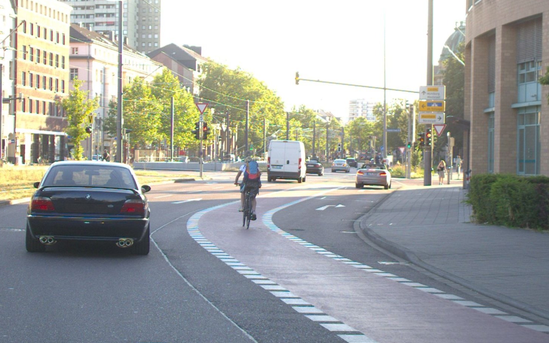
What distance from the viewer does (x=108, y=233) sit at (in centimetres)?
1803

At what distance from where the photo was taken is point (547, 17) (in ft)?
162

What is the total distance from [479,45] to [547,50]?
13181mm

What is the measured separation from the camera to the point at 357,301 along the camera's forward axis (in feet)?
43.6

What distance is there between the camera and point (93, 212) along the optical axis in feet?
59.0

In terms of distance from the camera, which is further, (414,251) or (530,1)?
(530,1)

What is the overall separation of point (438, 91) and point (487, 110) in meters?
20.4

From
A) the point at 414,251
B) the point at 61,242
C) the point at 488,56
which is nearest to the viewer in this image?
the point at 61,242

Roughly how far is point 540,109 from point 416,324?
4016 cm

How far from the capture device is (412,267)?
1842cm

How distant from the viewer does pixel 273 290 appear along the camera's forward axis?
14.1 metres

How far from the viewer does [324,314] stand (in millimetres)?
12081

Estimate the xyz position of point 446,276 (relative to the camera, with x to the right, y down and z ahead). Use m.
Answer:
(2.29, 1.39, 17.13)

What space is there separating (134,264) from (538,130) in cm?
3587

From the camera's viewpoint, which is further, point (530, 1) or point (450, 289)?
point (530, 1)

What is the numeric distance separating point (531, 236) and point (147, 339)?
1440cm

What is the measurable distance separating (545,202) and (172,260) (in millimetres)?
10223

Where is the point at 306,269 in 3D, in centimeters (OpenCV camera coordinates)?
(43, 130, 1716)

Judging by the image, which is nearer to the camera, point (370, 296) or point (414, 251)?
point (370, 296)

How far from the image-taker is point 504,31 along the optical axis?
55777mm

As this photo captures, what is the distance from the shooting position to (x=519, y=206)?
87.5 feet

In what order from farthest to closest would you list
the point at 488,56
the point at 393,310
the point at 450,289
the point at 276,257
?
the point at 488,56
the point at 276,257
the point at 450,289
the point at 393,310

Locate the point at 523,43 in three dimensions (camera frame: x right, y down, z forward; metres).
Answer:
(9.94, -5.08, 51.62)
